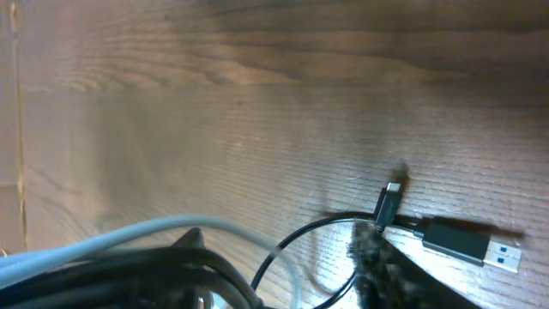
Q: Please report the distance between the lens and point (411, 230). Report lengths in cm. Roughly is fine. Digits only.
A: 17
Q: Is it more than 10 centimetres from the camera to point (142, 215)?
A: Yes
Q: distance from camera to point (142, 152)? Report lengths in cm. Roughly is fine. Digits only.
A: 35
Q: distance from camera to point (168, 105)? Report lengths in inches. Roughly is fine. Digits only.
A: 12
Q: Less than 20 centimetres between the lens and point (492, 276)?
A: Yes
